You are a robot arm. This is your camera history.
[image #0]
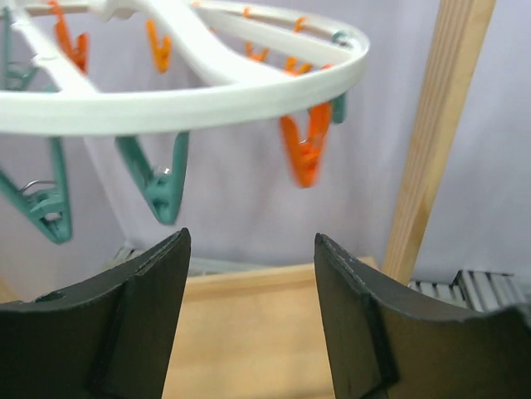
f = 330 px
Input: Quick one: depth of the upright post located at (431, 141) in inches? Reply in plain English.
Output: The distance from the camera to the upright post located at (431, 141) is 12.3 inches.
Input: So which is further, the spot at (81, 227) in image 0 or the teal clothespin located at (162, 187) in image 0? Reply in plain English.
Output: Between the spot at (81, 227) in image 0 and the teal clothespin located at (162, 187) in image 0, the more distant from the lens is the spot at (81, 227) in image 0.
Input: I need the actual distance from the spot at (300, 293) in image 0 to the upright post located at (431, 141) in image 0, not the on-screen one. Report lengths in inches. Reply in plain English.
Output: The upright post located at (431, 141) in image 0 lies at a distance from the spot at (300, 293) in image 0 of about 14.5 inches.
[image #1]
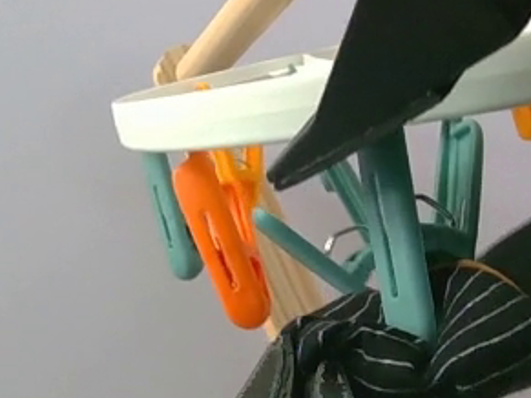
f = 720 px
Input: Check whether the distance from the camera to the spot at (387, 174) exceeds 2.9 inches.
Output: Yep.
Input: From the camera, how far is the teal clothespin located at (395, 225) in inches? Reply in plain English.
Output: The teal clothespin located at (395, 225) lies at roughly 5.6 inches from the camera.
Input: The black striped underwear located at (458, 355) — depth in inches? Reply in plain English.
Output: Looking through the camera, the black striped underwear located at (458, 355) is about 5.0 inches away.
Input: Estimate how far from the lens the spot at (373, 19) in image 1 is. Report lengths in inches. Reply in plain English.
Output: Measured from the camera, the spot at (373, 19) in image 1 is 4.2 inches away.
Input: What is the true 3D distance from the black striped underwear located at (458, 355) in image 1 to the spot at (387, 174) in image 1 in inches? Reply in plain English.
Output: The spot at (387, 174) in image 1 lies at a distance from the black striped underwear located at (458, 355) in image 1 of about 1.5 inches.
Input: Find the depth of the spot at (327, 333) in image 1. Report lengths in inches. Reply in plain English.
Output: The scene depth at the spot at (327, 333) in image 1 is 5.2 inches.
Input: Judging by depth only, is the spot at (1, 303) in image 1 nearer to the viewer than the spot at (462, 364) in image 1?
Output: Nope.
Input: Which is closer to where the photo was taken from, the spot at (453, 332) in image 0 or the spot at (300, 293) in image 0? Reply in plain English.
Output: Of the spot at (453, 332) in image 0 and the spot at (300, 293) in image 0, the lower depth value goes to the spot at (453, 332) in image 0.
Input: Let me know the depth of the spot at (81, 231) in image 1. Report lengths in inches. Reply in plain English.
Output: Along the camera's viewing axis, the spot at (81, 231) in image 1 is 21.9 inches out.
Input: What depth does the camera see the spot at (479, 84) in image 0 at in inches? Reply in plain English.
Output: The camera sees the spot at (479, 84) in image 0 at a depth of 16.6 inches.
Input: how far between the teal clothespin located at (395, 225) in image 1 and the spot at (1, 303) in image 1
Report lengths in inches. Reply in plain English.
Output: A string stretched from the teal clothespin located at (395, 225) in image 1 to the spot at (1, 303) in image 1 would measure 18.3 inches.
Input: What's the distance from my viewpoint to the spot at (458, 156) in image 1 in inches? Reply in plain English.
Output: The distance from the camera to the spot at (458, 156) in image 1 is 6.1 inches.
